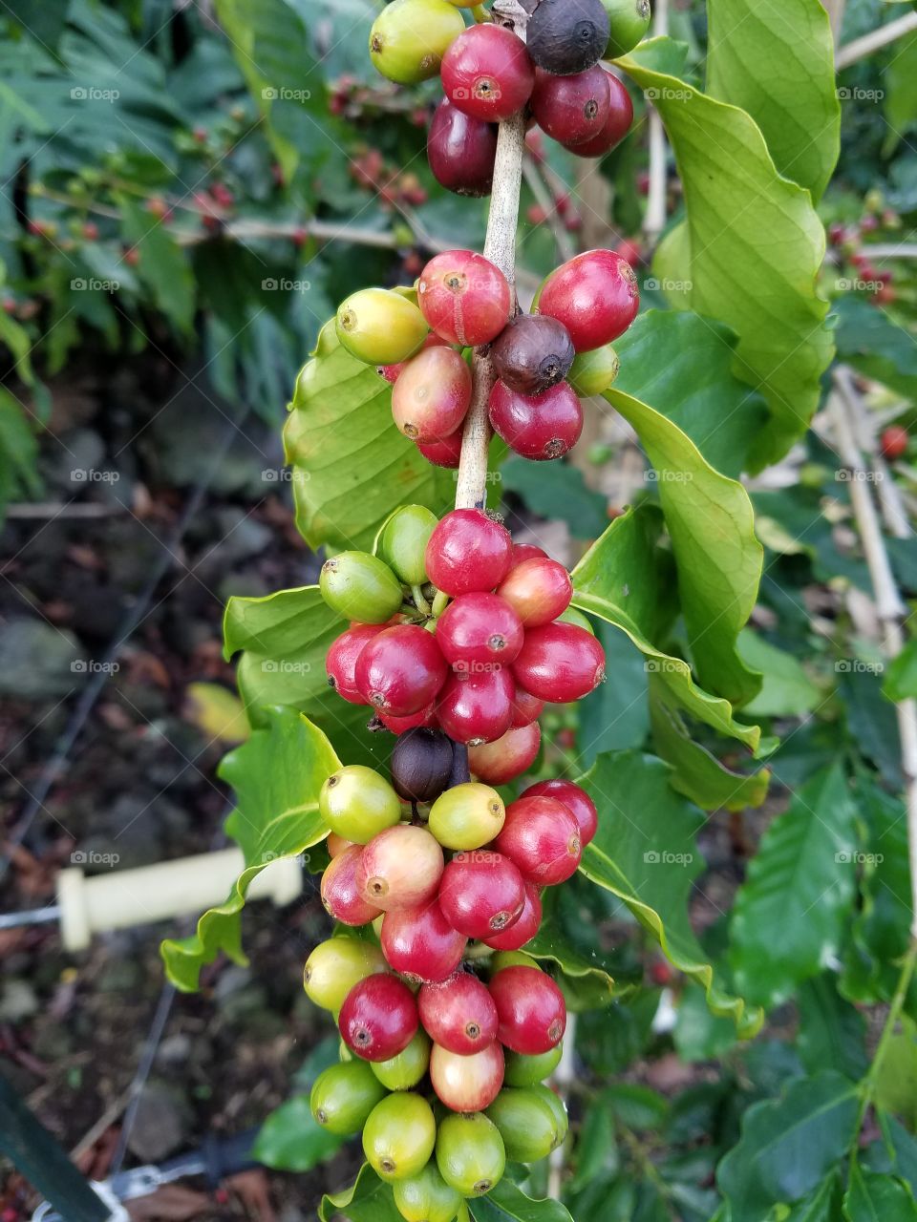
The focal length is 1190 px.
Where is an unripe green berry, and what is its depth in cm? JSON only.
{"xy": [359, 587], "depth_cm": 18.4}
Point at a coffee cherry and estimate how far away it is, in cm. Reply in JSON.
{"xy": [592, 297], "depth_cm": 17.7}
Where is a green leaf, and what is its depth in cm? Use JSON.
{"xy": [747, 248], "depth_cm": 21.4}
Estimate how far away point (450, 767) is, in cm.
18.1
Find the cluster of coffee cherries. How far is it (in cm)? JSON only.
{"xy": [509, 343], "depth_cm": 17.4}
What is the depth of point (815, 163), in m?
0.214
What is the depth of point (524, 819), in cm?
17.7
